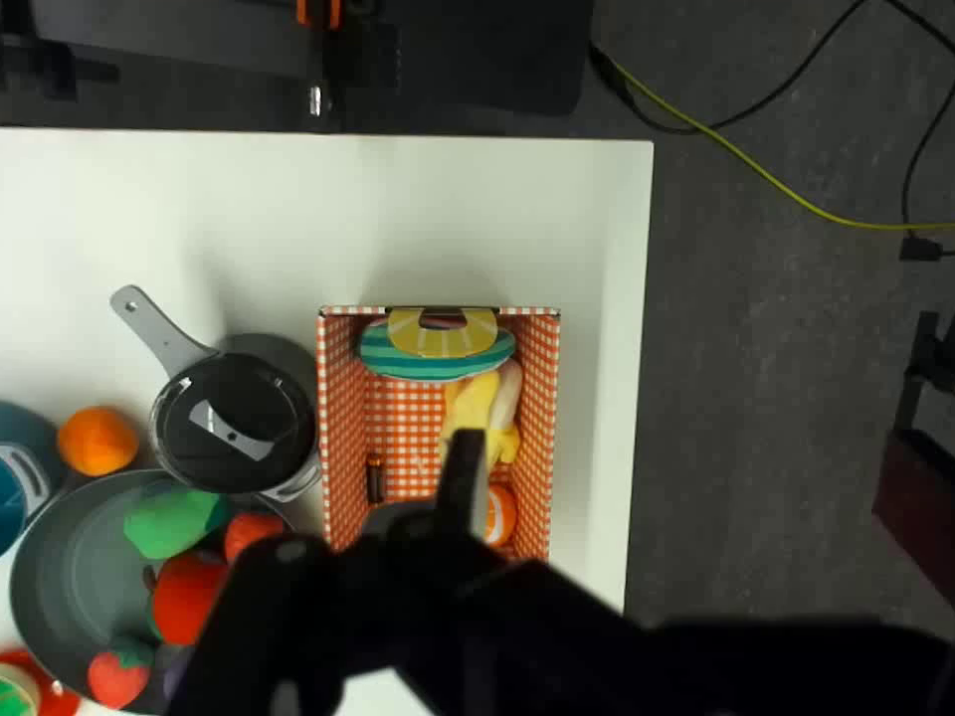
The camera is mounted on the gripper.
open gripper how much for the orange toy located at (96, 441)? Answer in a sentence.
The orange toy located at (96, 441) measures 5.5 centimetres across.
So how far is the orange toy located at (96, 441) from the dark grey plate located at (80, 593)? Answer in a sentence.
The straight-line distance between the orange toy located at (96, 441) and the dark grey plate located at (80, 593) is 17.0 centimetres.
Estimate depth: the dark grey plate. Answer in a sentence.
In camera coordinates, the dark grey plate has a depth of 65.1 centimetres.
